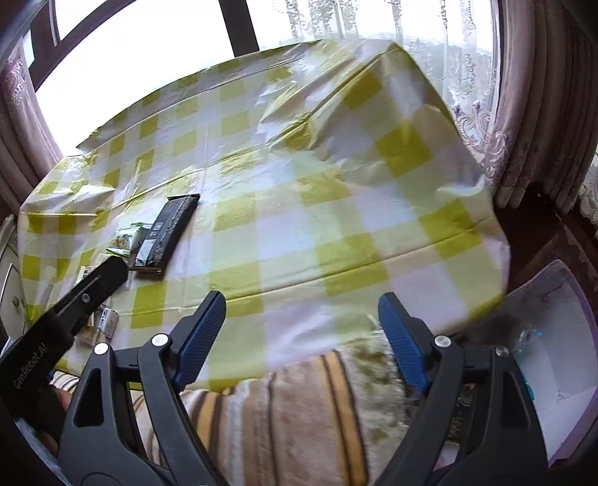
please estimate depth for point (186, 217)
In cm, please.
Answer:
It's 28.5 cm away.
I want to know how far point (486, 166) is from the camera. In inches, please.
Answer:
31.0 in, roughly.
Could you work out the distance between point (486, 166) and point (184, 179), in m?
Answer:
I get 1.168 m.
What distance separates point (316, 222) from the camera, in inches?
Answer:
9.6 in, roughly.
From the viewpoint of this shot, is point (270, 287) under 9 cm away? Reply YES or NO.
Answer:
NO
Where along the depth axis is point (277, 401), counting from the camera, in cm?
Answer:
Point (277, 401) sits about 10.6 cm away.
